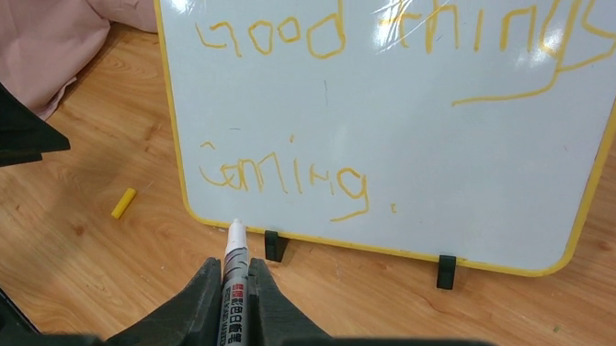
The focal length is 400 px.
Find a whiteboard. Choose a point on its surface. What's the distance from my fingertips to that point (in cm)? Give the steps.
Where the fingertips would meet: pixel (237, 267), depth ~ 14.9 cm
Whiteboard: pixel (395, 121), depth ~ 30.4 cm
Forward = object depth - fingertip depth = 30.4 - 14.9 = 15.5 cm
Right of the fingertips ~ 11.6 cm
Down from the fingertips ~ -9.2 cm
Total distance = sqrt(forward**2 + right**2 + down**2) = sqrt(15.5**2 + 11.6**2 + (-9.2)**2) = 21.4 cm
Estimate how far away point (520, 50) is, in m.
0.25
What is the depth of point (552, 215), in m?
0.29
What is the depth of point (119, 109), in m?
0.61
